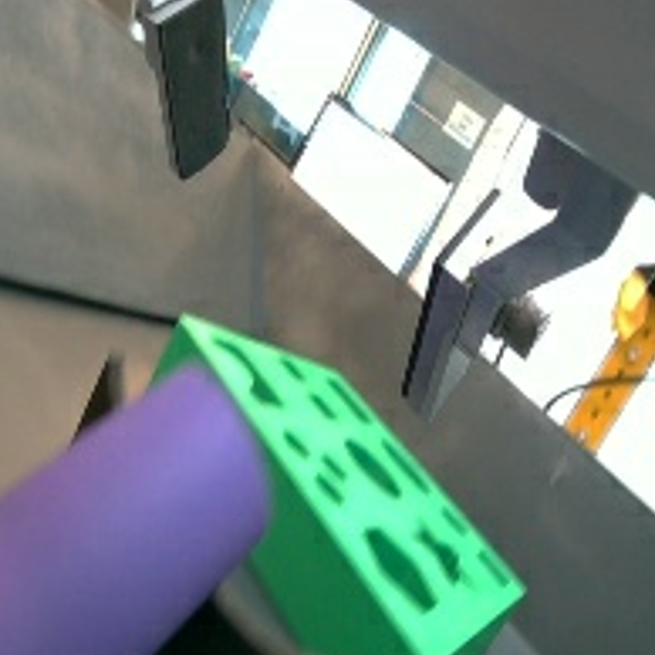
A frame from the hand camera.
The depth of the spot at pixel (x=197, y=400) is 6 inches.
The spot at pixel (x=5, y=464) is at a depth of 9 inches.
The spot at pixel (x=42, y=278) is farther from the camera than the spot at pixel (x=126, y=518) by 9 inches.
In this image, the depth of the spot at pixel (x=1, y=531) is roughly 4 inches.
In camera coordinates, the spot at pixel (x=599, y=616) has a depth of 20 inches.
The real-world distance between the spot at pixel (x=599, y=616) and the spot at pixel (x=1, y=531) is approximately 21 inches.
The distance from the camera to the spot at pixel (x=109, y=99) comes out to 18 inches.
